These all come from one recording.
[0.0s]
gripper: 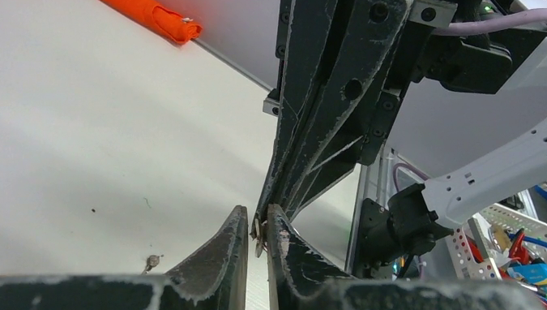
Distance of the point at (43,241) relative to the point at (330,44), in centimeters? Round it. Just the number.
37
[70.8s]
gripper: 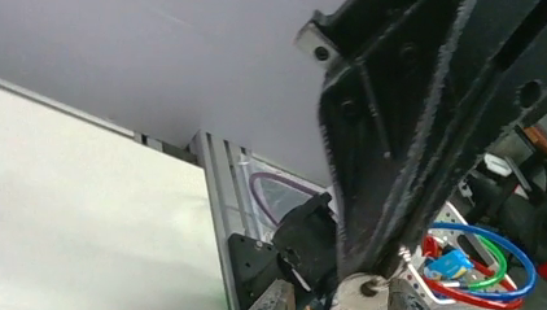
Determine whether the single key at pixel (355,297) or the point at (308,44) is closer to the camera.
single key at pixel (355,297)
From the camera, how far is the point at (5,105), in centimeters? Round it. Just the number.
63
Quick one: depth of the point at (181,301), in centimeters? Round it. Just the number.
56
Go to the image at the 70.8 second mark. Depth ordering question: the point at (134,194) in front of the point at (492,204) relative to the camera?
yes
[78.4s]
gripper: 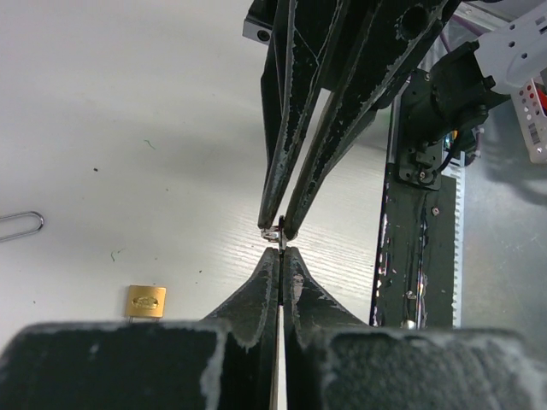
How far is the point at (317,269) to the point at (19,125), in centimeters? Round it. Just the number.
37
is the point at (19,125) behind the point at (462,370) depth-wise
yes
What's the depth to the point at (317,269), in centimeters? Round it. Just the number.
45
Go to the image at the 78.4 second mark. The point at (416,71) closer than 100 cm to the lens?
yes
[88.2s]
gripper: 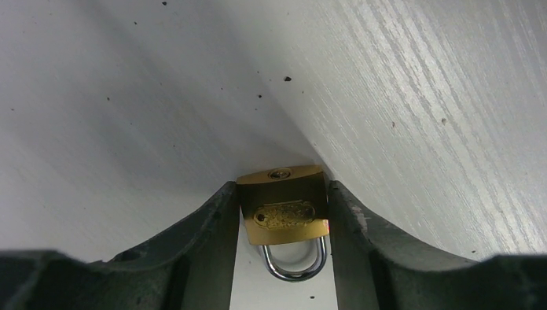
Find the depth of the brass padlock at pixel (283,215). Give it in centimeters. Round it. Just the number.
14
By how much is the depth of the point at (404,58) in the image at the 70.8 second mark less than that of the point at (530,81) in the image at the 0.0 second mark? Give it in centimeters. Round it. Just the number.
9
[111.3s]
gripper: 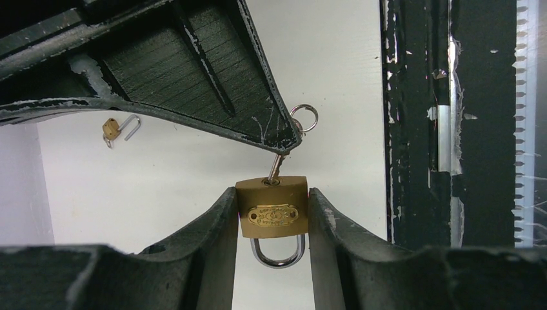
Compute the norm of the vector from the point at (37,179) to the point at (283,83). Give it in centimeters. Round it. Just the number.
62
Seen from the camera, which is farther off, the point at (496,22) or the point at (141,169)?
point at (141,169)
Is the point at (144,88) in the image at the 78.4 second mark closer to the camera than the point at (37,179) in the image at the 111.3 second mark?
yes
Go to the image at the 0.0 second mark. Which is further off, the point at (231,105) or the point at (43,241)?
point at (231,105)
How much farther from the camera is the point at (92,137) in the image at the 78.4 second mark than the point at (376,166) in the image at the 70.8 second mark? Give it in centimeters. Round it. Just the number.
25
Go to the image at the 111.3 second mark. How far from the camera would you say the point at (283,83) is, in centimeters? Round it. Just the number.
36
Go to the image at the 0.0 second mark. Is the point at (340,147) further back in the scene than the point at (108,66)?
no
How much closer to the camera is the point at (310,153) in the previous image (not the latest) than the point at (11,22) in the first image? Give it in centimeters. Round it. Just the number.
37
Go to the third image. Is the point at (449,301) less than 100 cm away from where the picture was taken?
yes
